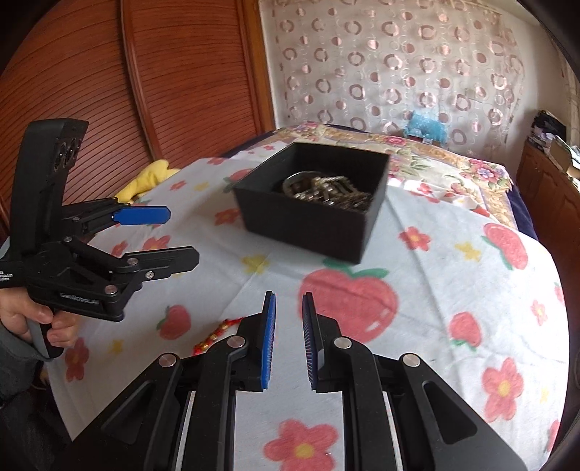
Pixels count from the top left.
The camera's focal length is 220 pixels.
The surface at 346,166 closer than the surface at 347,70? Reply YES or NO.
YES
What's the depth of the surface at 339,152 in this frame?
Roughly 0.249 m from the viewpoint.
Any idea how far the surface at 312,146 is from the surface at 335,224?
Looks like 0.143 m.
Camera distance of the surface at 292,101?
Somewhere near 1.919 m.
